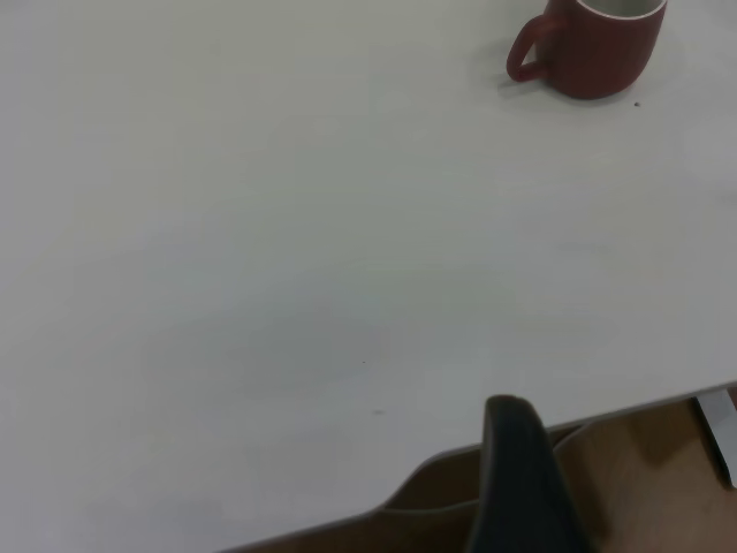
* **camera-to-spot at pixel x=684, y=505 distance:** 1.25 metres
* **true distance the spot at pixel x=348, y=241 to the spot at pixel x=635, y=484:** 0.96 metres
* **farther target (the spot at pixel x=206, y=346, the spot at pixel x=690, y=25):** the spot at pixel x=690, y=25
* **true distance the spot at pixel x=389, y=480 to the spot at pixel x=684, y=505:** 1.00 metres
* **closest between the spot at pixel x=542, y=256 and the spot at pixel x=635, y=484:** the spot at pixel x=542, y=256
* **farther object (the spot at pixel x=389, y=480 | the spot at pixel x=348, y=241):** the spot at pixel x=348, y=241
